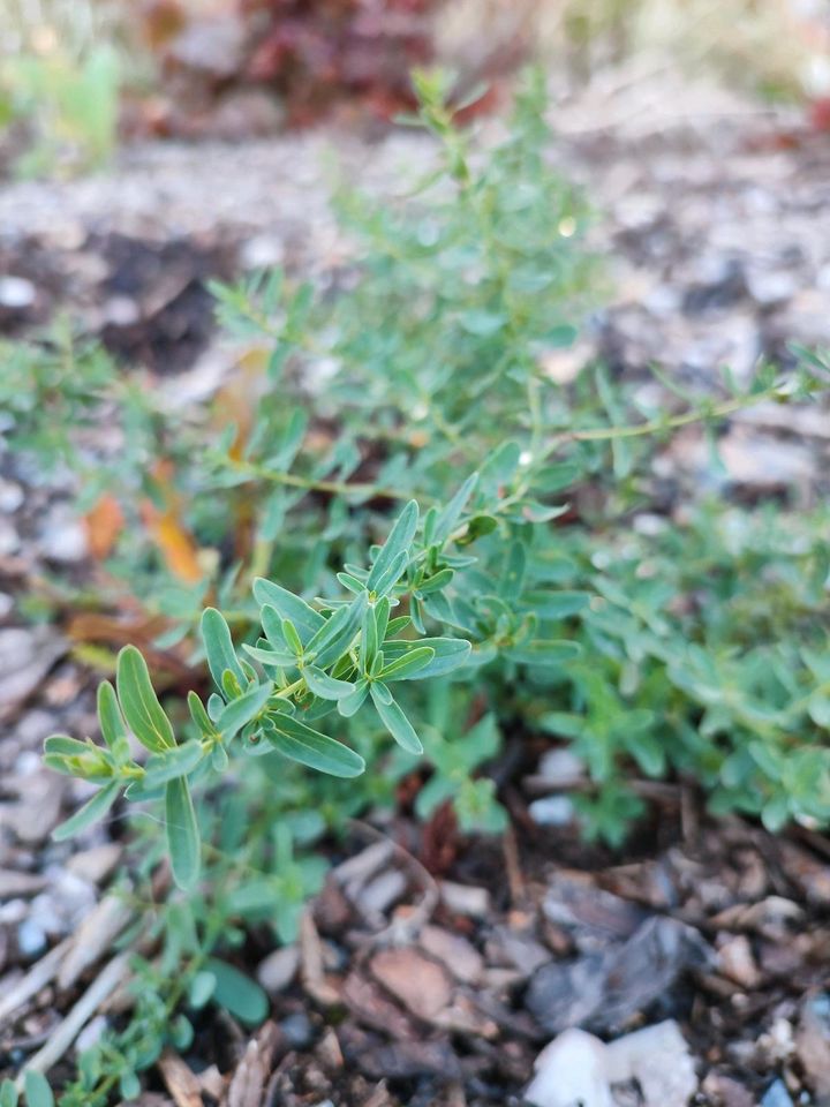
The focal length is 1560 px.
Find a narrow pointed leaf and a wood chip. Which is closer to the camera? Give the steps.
Narrow pointed leaf: at (142, 702), depth ≈ 25.3 cm
Wood chip: at (80, 1015), depth ≈ 32.8 cm
Depths: 25.3 < 32.8
Answer: narrow pointed leaf
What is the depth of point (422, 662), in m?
0.251
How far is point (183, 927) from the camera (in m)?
0.321
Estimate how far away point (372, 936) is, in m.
0.348
